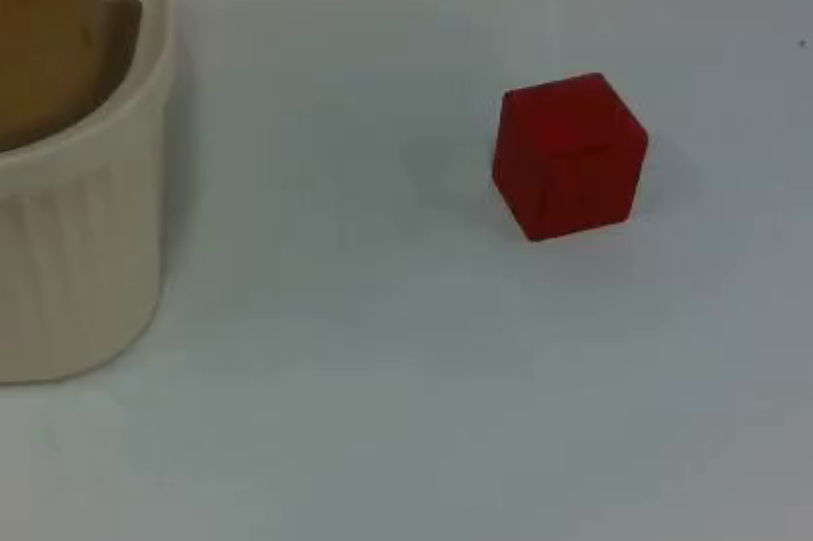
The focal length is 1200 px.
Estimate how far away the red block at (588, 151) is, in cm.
56.5
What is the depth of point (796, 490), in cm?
46.0
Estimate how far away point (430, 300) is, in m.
0.531
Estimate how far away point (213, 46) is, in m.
0.663
